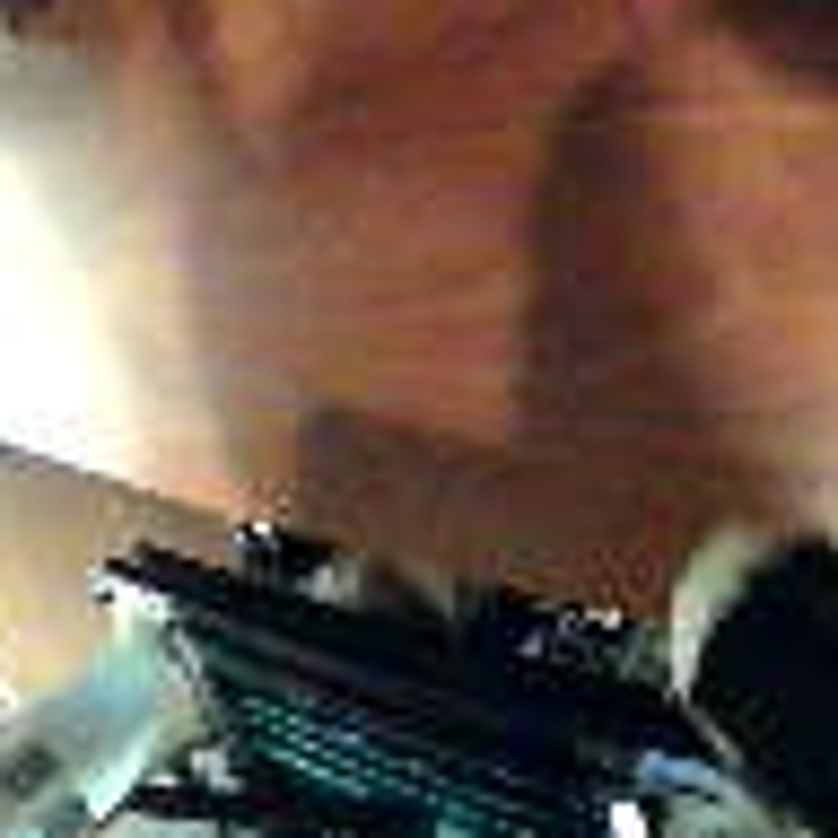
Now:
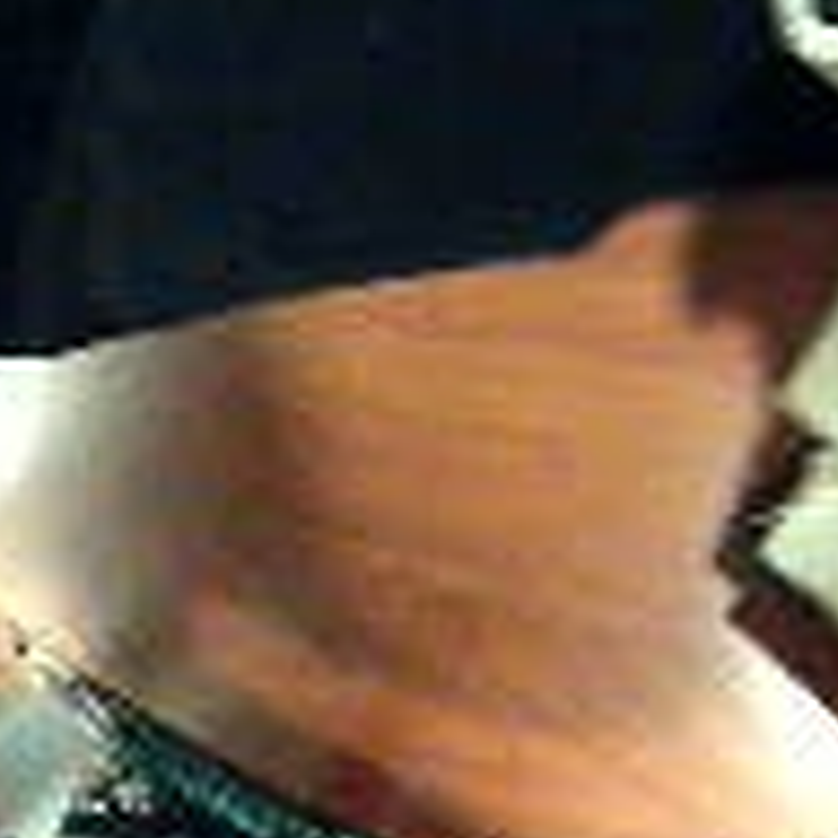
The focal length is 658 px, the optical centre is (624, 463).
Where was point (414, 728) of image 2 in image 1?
[786, 364]
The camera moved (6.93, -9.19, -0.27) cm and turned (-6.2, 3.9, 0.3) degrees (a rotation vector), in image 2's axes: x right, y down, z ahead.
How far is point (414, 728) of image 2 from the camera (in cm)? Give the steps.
Same point in image 1: (786, 364)
Lens distortion: too large to triangulate
Estimated depth ≈ 13.3 cm
